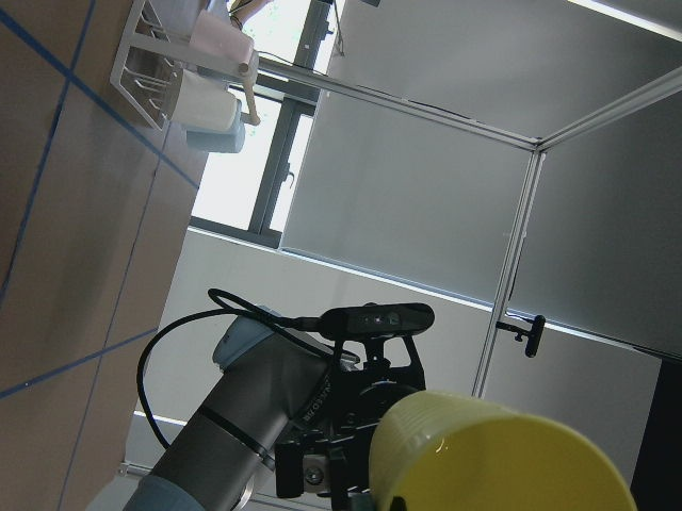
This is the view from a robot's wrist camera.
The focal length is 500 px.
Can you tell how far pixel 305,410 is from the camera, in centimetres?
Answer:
45.6 centimetres from the camera.
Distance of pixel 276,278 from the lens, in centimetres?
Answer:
About 243.5 centimetres from the camera.
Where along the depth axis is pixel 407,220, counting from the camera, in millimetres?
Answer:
I'd say 2612 millimetres.
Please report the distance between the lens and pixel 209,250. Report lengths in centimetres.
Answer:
Maybe 241.2 centimetres.
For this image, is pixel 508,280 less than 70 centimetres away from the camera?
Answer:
No
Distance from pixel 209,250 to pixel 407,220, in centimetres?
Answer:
I get 102.4 centimetres.
